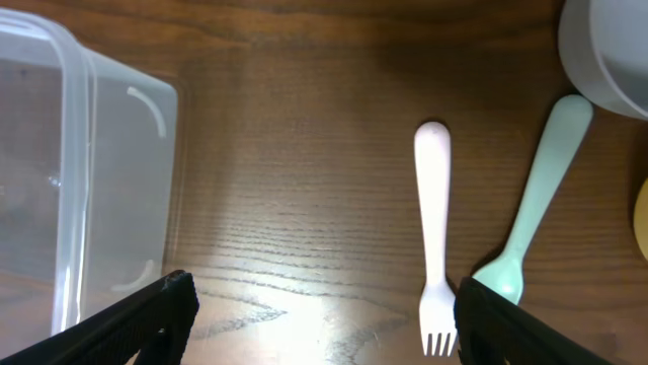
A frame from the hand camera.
point column 184, row 61 z-depth ... 21.7cm
depth at point column 438, row 237 ... 21.4cm
est. distance point column 295, row 234 to point column 184, row 61 ... 13.8cm
point column 438, row 237 ↔ point column 391, row 343 distance ... 8.4cm
distance from camera to point column 245, row 296 ... 23.8cm
estimated 3D distance, point column 245, row 296 to point column 446, row 106 ... 18.9cm
measured depth of point column 391, row 343 ... 23.1cm
